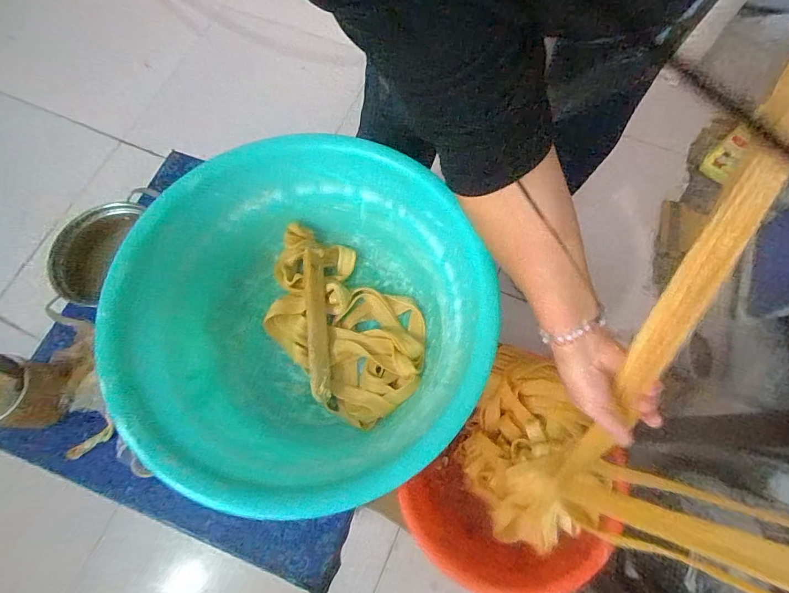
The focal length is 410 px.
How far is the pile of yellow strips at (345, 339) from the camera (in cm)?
59.0
